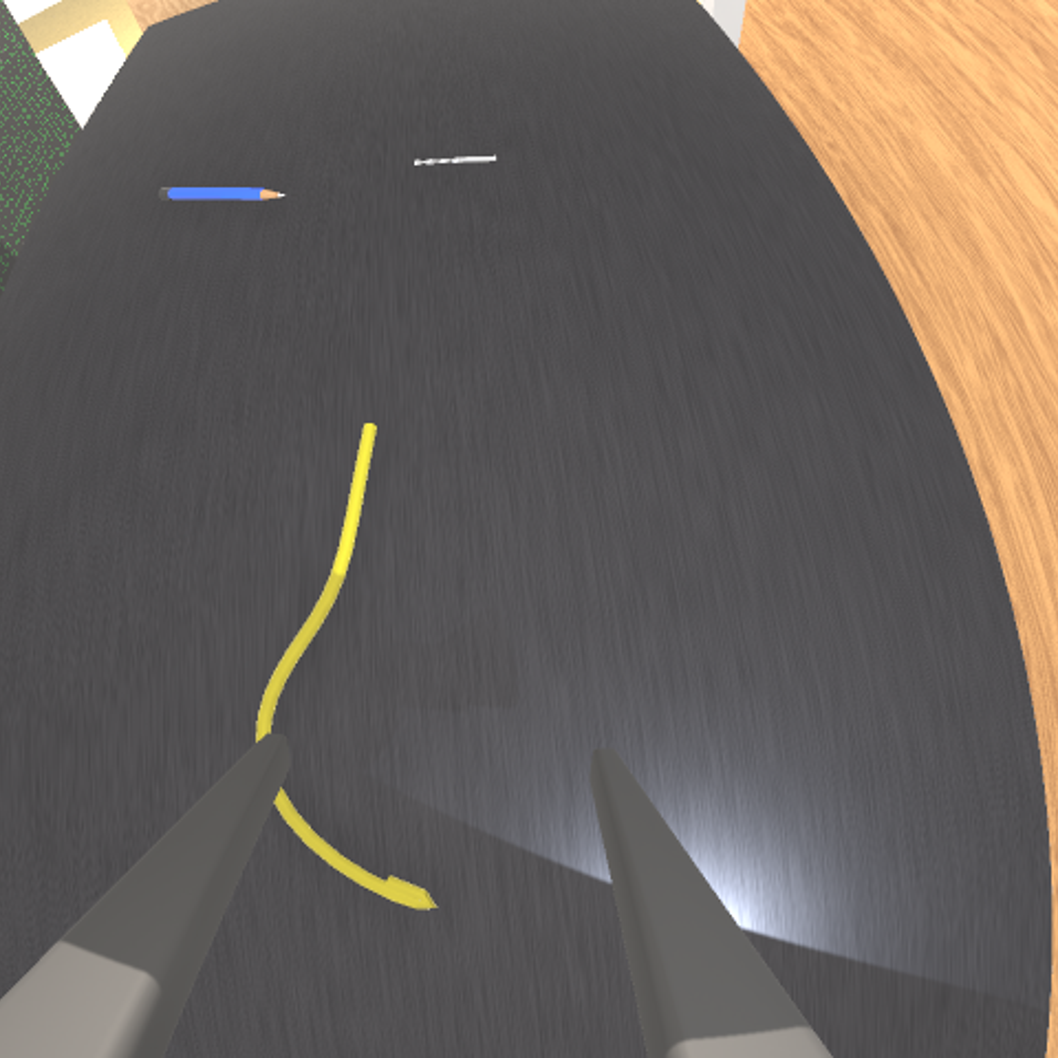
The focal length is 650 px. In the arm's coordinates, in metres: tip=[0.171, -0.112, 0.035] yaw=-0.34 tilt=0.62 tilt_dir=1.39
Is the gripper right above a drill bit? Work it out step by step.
Drill bit: at (457, 159)
Spot straight below the gripper: (485, 762)
Gap right in the picture ≈ -0.032 m
Gap up in the picture ≈ 0.374 m
Picture right, in the arm's axes = (cos(yaw), sin(yaw)) = (cos(-0.34), sin(-0.34)) = (0.943, -0.333)
Picture up, in the arm's axes = (-sin(yaw), cos(yaw)) = (0.333, 0.943)
Move = gap right * picture right + gap up * picture up = -0.032 * (0.943, -0.333) + 0.374 * (0.333, 0.943) = (0.094, 0.363) m
Goal = tip + move = (0.171, -0.112) + (0.094, 0.363) = (0.265, 0.251) m
Length of the move = sqrt(0.094^2 + 0.363^2) = 0.375 m
Lined up (within 0.02 m)? 0.375 >= 0.02, so no
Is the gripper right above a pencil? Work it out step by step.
Pencil: at (219, 192)
Spot straight below the gripper: (485, 762)
Gap right in the picture ≈ -0.208 m
Gap up in the picture ≈ 0.367 m
Picture right, in the arm's axes = (cos(yaw), sin(yaw)) = (cos(-0.34), sin(-0.34)) = (0.943, -0.333)
Picture up, in the arm's axes = (-sin(yaw), cos(yaw)) = (0.333, 0.943)
Move = gap right * picture right + gap up * picture up = -0.208 * (0.943, -0.333) + 0.367 * (0.333, 0.943) = (-0.074, 0.415) m
Goal = tip + move = (0.171, -0.112) + (-0.074, 0.415) = (0.097, 0.303) m
Length of the move = sqrt((-0.074)^2 + 0.415^2) = 0.422 m
Lined up (within 0.02 m)? 0.422 >= 0.02, so no
